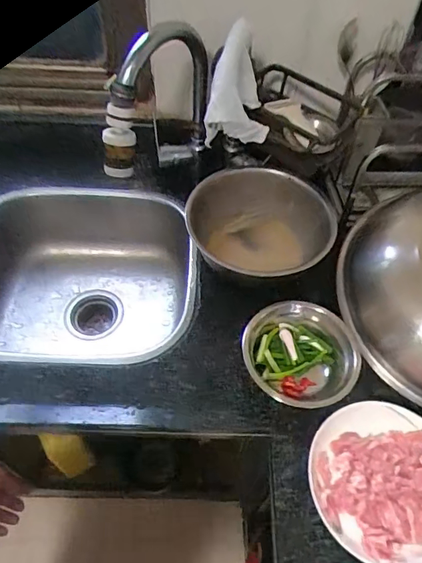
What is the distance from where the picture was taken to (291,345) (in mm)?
623

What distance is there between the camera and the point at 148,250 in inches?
36.83

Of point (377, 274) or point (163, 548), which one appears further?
point (163, 548)

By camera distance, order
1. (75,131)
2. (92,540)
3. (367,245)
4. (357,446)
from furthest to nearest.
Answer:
(92,540) → (75,131) → (367,245) → (357,446)

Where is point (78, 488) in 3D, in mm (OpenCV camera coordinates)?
(-373, 583, 1255)

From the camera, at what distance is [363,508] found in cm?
52.1

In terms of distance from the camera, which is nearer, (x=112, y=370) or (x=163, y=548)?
(x=112, y=370)

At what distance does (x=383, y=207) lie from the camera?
706 mm

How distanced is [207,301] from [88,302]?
1.002ft

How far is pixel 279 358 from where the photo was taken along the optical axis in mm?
627

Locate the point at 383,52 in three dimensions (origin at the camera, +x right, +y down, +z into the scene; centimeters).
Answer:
(27.7, -36.7, 71.4)

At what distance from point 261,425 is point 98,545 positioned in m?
0.907

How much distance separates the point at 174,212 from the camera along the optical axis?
2.809ft

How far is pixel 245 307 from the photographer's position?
69.8 cm

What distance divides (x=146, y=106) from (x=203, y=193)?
217mm

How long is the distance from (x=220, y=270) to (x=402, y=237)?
11.05 inches

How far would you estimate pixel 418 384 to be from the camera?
60.7cm

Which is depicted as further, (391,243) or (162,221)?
(162,221)

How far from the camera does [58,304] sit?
872 mm

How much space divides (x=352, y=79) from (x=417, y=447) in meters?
0.589

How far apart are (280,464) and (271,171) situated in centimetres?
46.2

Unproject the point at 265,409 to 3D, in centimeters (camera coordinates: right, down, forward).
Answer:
(7.4, 17.2, 59.7)

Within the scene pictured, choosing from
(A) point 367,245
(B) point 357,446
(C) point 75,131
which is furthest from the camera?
(C) point 75,131
